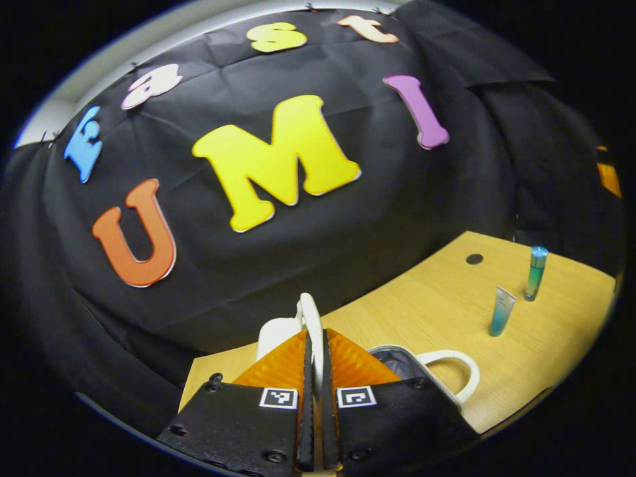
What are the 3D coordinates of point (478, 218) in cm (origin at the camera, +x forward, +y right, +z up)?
(59.7, 58.1, 8.5)

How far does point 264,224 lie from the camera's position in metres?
0.473

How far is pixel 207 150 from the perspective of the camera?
41.5 cm

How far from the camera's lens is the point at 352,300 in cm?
56.0

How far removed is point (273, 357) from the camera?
0.297 feet

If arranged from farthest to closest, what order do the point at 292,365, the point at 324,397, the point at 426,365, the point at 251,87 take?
1. the point at 251,87
2. the point at 426,365
3. the point at 292,365
4. the point at 324,397

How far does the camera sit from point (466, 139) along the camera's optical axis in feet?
1.689

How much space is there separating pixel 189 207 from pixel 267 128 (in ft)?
0.943

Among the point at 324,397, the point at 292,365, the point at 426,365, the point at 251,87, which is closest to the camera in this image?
the point at 324,397

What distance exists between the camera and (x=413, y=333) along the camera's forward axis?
36.4 centimetres

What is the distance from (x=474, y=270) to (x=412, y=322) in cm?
23.7

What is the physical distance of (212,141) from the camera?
413mm

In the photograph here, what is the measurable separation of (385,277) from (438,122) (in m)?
0.579

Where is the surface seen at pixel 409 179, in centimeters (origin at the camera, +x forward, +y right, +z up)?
(51.5, 24.8, 18.4)

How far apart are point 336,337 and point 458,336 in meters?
0.346

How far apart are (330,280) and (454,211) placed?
0.469 m

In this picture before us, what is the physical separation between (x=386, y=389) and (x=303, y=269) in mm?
458

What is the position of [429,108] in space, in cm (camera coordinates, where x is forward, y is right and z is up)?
(47.0, 35.0, 46.8)

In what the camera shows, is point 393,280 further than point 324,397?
Yes

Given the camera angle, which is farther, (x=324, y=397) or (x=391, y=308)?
(x=391, y=308)

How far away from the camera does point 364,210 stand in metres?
0.508

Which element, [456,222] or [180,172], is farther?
[456,222]

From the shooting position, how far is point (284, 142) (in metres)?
0.445
